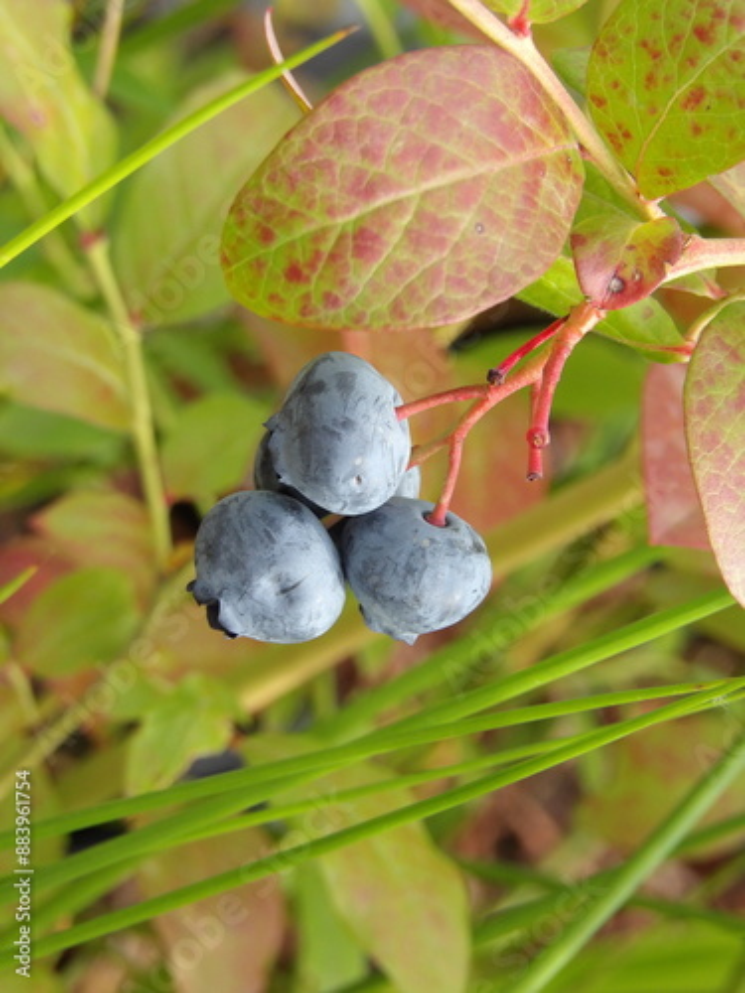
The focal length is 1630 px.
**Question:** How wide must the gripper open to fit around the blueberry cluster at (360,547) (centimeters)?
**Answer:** about 1.8 centimetres

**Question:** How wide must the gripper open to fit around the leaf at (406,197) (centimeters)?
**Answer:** about 1.5 centimetres

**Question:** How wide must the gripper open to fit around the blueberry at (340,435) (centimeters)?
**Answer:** about 1.0 centimetres

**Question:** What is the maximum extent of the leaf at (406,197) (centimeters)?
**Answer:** about 2.1 centimetres

